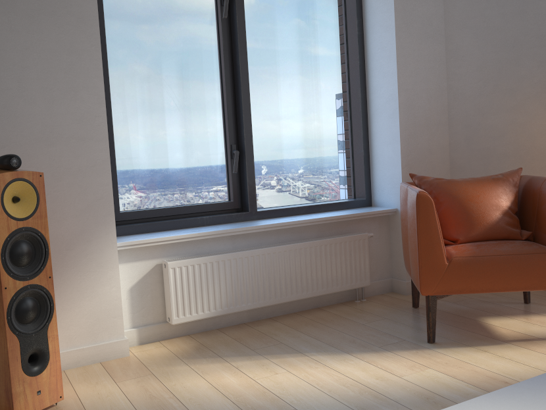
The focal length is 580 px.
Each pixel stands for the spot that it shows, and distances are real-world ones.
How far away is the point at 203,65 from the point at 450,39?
1.75 metres

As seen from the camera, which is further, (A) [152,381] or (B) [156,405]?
(A) [152,381]

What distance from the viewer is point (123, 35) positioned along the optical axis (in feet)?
11.5

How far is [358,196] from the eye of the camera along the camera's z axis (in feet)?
14.2

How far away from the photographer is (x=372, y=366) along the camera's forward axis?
275 centimetres

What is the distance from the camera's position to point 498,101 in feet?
13.3

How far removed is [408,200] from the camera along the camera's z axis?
3198 millimetres

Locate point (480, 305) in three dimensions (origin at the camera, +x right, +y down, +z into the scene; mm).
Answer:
(1308, 630, 3677)

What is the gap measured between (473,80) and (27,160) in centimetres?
295

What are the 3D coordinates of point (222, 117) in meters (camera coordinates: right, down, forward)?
(-0.33, -0.57, 3.83)

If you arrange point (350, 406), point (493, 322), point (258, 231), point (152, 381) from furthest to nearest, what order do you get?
point (258, 231)
point (493, 322)
point (152, 381)
point (350, 406)

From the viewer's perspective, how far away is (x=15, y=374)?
233cm

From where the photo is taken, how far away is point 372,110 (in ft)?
13.7

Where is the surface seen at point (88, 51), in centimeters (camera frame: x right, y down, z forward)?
(-94, -78, 296)

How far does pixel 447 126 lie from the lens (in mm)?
4155

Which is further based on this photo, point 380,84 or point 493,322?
point 380,84

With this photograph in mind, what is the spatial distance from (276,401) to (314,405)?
0.53ft

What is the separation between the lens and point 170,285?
129 inches

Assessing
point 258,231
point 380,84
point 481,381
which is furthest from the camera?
point 380,84

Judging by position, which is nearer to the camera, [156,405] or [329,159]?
[156,405]

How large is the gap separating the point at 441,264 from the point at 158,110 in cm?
192

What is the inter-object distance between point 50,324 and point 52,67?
1.26m

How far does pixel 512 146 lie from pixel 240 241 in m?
2.02
